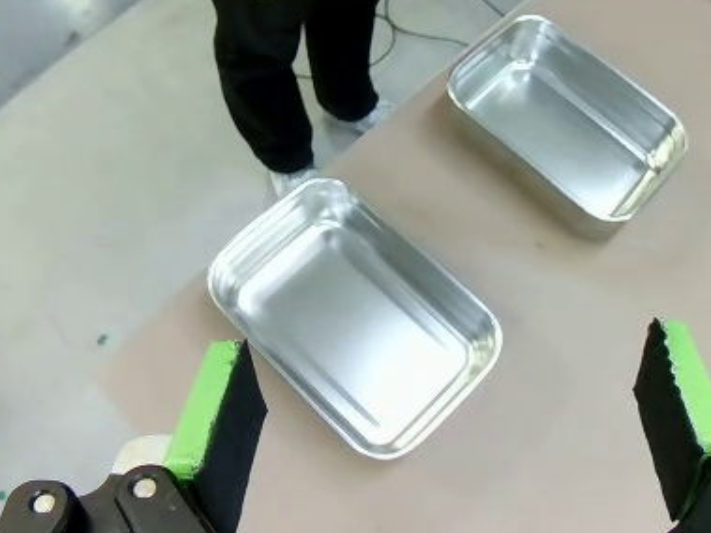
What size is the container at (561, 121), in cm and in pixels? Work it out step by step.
Actual size ≈ 19.0 cm
Edge pixels: (480, 44), (650, 196)
Apparent size = √((650 − 480)² + (196 − 44)²) = 228 px
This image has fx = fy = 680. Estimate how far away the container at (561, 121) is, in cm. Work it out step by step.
Distance from the camera = focal length × actual size ÷ apparent size = 680 × 19.0 ÷ 228 = 56.7 cm
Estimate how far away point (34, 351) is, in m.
1.317
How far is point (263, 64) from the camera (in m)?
1.131
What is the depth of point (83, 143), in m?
1.572
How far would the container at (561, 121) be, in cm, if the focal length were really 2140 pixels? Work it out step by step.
Distance from the camera = focal length × actual size ÷ apparent size = 2140 × 19.0 ÷ 228 = 178.3 cm
